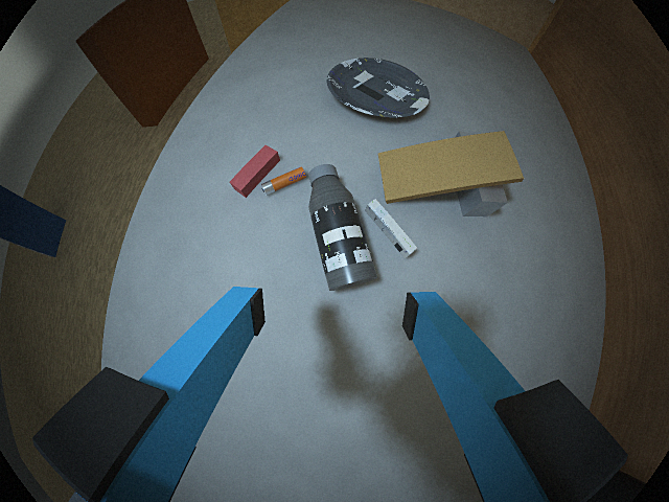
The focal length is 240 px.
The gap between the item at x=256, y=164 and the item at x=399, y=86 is 115 mm.
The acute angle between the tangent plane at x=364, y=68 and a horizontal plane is 26°.
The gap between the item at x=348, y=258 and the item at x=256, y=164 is 53 mm.
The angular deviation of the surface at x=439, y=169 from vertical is 65°.
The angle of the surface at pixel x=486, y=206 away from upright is 1°.
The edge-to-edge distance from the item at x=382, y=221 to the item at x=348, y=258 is 14 mm.
